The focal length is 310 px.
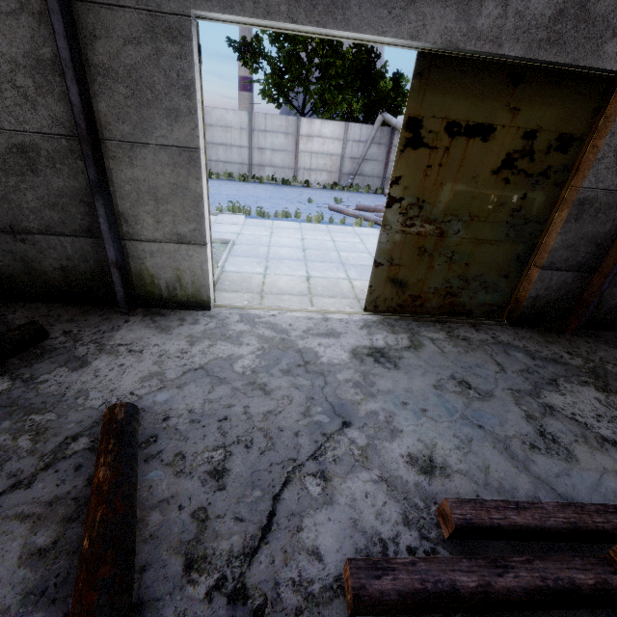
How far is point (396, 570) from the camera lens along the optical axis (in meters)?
2.17

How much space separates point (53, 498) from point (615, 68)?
7758 mm

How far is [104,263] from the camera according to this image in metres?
4.81

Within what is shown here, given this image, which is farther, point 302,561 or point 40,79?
point 40,79

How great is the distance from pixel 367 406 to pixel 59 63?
545 centimetres

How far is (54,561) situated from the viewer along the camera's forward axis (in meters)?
2.21

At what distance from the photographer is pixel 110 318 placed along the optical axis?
4883 mm

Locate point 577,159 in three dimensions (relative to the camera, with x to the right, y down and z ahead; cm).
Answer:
(408, -225, 467)

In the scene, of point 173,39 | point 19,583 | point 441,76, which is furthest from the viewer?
point 441,76

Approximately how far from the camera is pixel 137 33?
3.51 meters

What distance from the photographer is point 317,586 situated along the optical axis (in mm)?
2229

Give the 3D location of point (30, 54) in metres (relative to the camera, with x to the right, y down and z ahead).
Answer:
(-3.19, -2.92, 3.54)

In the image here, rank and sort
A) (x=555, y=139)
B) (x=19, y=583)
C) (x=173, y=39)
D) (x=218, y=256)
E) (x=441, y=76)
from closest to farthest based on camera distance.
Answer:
(x=19, y=583) < (x=173, y=39) < (x=441, y=76) < (x=555, y=139) < (x=218, y=256)

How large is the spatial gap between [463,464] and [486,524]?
0.76 m

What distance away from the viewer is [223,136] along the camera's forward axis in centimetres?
1859

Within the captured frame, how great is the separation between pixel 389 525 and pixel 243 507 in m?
1.26

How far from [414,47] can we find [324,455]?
4.94 meters

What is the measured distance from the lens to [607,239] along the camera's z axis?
16.8 feet

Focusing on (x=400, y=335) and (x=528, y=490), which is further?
(x=400, y=335)

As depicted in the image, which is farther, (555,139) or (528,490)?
(555,139)

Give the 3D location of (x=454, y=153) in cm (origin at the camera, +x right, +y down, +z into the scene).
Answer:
(215, -227, 453)

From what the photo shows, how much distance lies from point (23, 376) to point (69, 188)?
2.54 meters

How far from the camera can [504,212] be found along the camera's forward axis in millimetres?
5012
